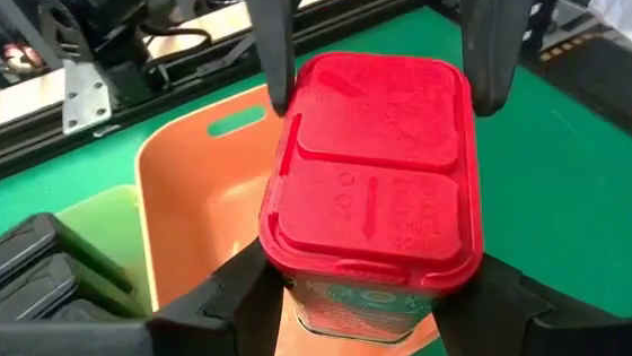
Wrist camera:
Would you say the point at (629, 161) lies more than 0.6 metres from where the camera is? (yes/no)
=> no
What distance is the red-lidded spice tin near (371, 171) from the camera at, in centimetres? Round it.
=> 8 centimetres
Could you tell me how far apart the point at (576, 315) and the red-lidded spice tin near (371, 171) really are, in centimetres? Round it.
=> 4 centimetres
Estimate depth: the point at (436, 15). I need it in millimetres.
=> 453 millimetres
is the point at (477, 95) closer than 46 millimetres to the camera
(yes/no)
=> no
